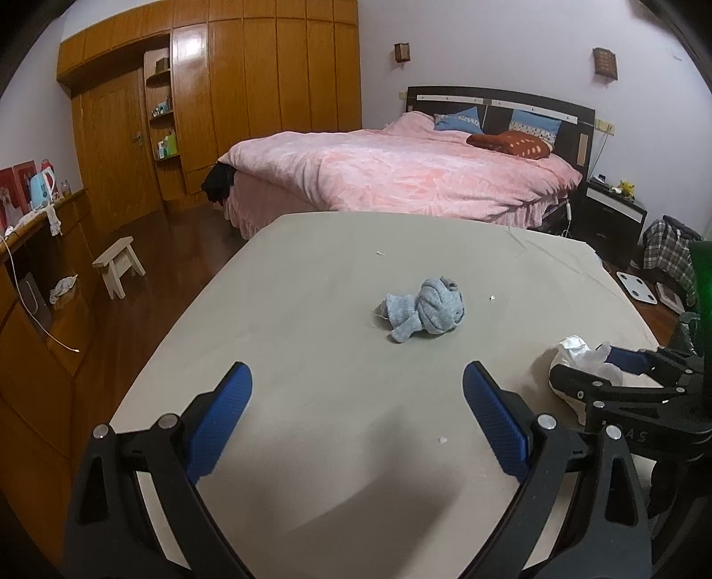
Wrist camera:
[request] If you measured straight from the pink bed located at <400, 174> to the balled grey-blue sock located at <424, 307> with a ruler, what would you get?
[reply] 51.2 centimetres
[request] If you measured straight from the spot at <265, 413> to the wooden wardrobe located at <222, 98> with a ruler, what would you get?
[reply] 308.3 centimetres
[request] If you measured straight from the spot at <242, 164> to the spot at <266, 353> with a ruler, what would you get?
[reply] 119.1 centimetres
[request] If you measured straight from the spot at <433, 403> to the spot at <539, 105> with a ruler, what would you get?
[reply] 245.2 centimetres
